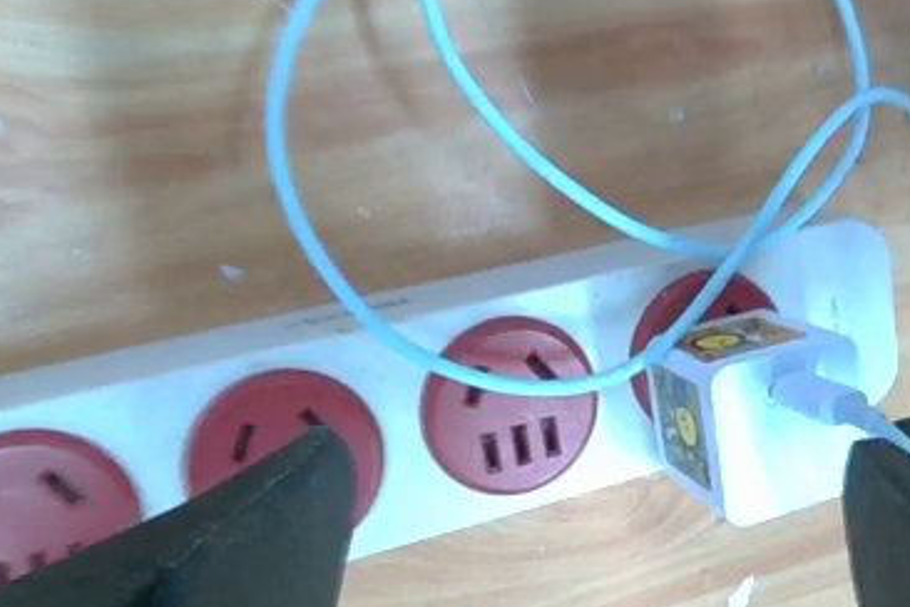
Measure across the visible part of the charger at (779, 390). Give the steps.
Actual size ≈ 3.9 cm
Opposite edges: (758, 312), (810, 499)
Apparent size = √((810 - 758)² + (499 - 312)²) = 194 px
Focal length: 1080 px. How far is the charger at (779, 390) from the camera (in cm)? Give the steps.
Depth = focal length × actual size / apparent size = 1080 × 3.9 / 194 = 21.7 cm
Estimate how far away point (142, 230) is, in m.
0.21
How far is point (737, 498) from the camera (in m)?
0.20
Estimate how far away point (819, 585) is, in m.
0.30
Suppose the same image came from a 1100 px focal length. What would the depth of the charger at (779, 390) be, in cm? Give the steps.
Depth = focal length × actual size / apparent size = 1100 × 3.9 / 194 = 22.1 cm
